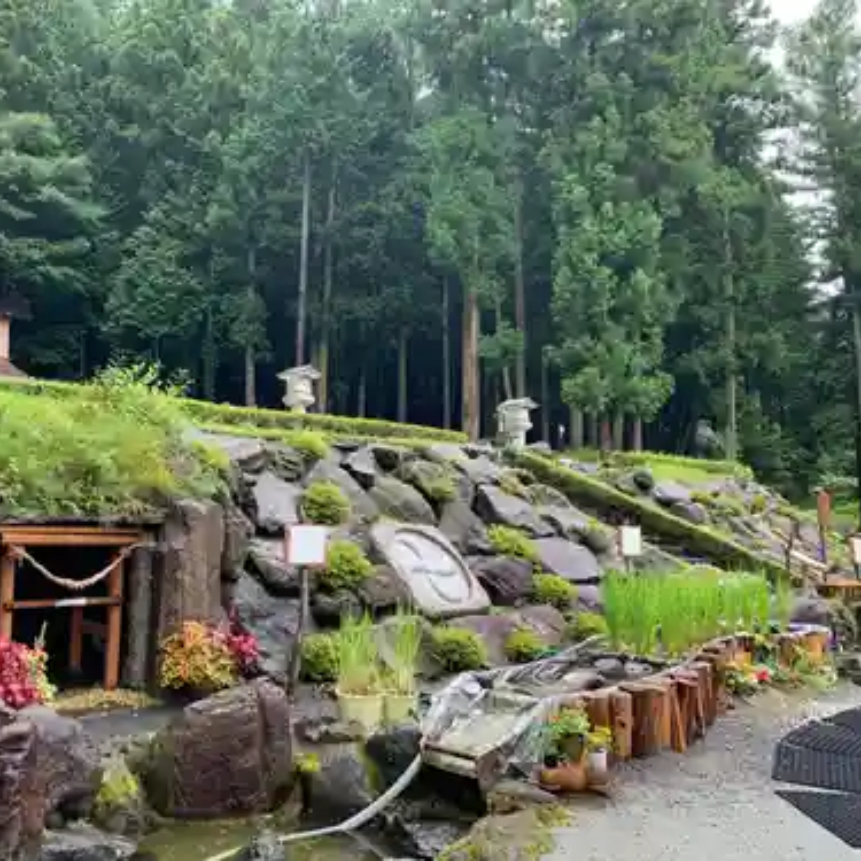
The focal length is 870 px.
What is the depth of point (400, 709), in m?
6.539
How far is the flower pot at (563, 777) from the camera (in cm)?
539.5
